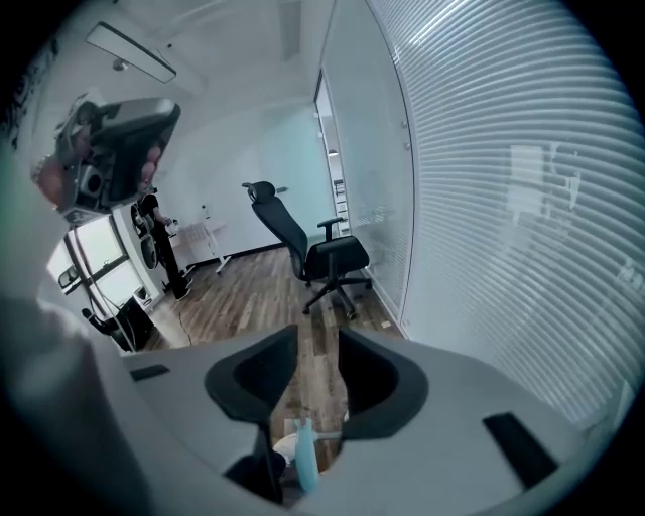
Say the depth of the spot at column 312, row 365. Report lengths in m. Measured from the camera, the spot at column 312, row 365 is 0.86 m away.
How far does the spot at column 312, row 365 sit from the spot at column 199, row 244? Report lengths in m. The actual distance between the spot at column 199, row 244 and the spot at column 312, row 365 is close to 3.18 m.
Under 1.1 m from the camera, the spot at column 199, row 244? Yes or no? no
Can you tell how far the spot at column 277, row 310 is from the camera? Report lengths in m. From the viewpoint of this photo, the spot at column 277, row 310 is 1.40 m away.
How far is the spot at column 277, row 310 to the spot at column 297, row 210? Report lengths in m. The spot at column 277, row 310 and the spot at column 297, row 210 are 1.81 m apart.
